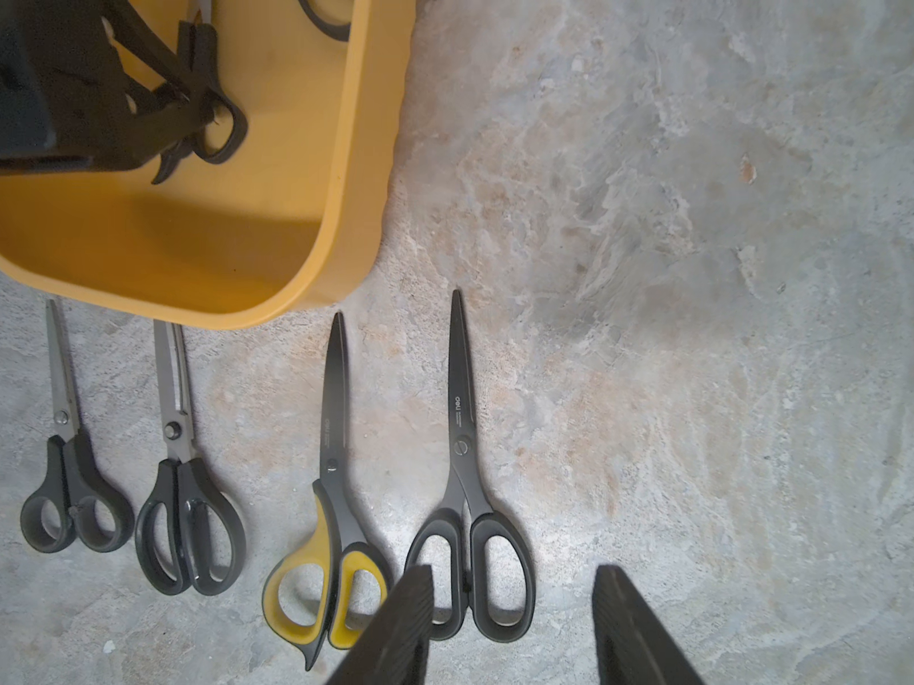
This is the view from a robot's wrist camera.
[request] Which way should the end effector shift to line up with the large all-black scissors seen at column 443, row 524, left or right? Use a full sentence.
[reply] The large all-black scissors seen at column 443, row 524 lies to the gripper's left.
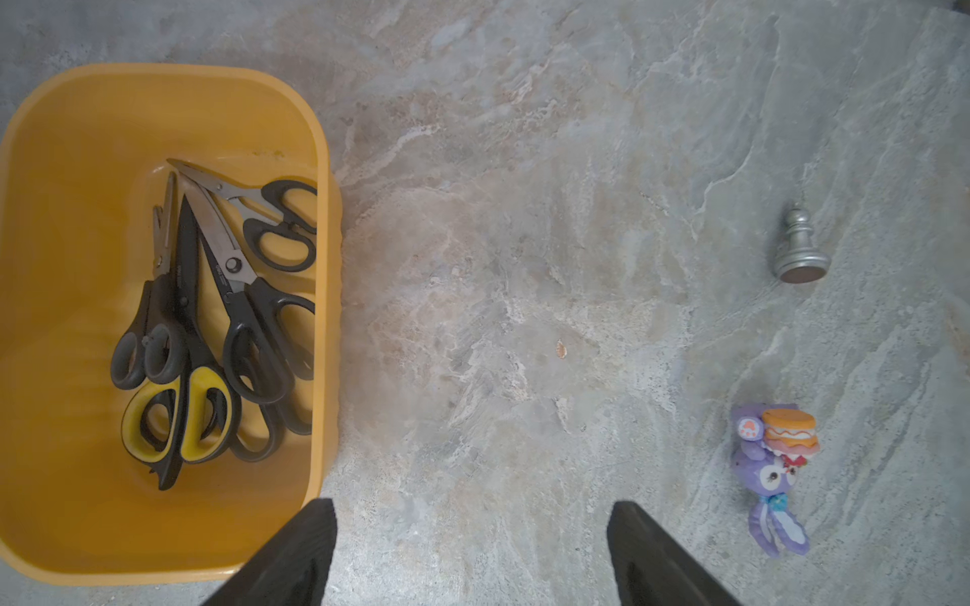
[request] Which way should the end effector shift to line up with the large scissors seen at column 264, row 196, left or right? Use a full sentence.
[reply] The large scissors seen at column 264, row 196 lies to the gripper's left.
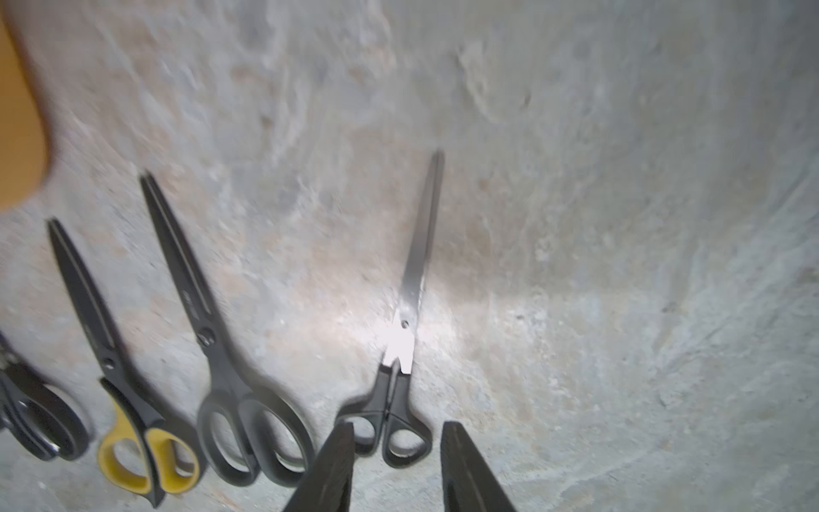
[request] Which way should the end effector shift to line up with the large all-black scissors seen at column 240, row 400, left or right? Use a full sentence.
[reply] The large all-black scissors seen at column 240, row 400 lies to the gripper's left.
